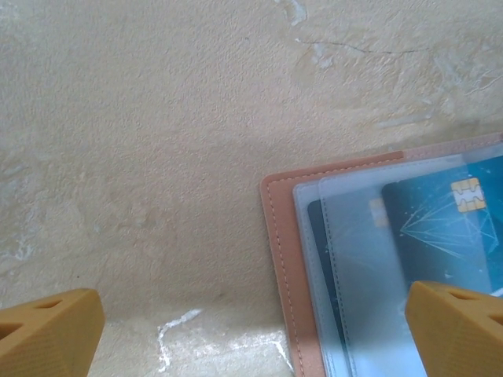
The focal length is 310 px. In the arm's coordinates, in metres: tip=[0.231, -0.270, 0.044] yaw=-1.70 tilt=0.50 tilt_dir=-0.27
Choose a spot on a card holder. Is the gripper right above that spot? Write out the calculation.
Card holder: at (279, 251)
Going straight down, the gripper lands at: (245, 275)
Offset right in the image ≈ 0.014 m
Offset up in the image ≈ 0.009 m
Image right, in the arm's axes = (cos(yaw), sin(yaw)) = (cos(-1.70), sin(-1.70)) = (-0.129, -0.992)
Image up, in the arm's axes = (-sin(yaw), cos(yaw)) = (0.992, -0.129)
Move = offset right × image right + offset up × image up = 0.014 × (-0.129, -0.992) + 0.009 × (0.992, -0.129) = (0.007, -0.015) m
Goal = tip + move = (0.231, -0.270) + (0.007, -0.015) = (0.238, -0.285) m
Length of the move = √(0.007² + (-0.015)²) = 0.017 m
Lined up (within 0.02 m)? 0.017 < 0.02, so yes
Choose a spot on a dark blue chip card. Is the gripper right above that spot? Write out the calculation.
Dark blue chip card: at (440, 228)
Going straight down, the gripper lands at: (245, 275)
Offset right in the image ≈ 0.075 m
Offset up in the image ≈ 0.020 m
Image right, in the arm's axes = (cos(yaw), sin(yaw)) = (cos(-1.70), sin(-1.70)) = (-0.129, -0.992)
Image up, in the arm's axes = (-sin(yaw), cos(yaw)) = (0.992, -0.129)
Move = offset right × image right + offset up × image up = 0.075 × (-0.129, -0.992) + 0.020 × (0.992, -0.129) = (0.010, -0.077) m
Goal = tip + move = (0.231, -0.270) + (0.010, -0.077) = (0.241, -0.347) m
Length of the move = √(0.010² + (-0.077)²) = 0.078 m
Lined up (within 0.02 m)? 0.078 ≥ 0.02, so no
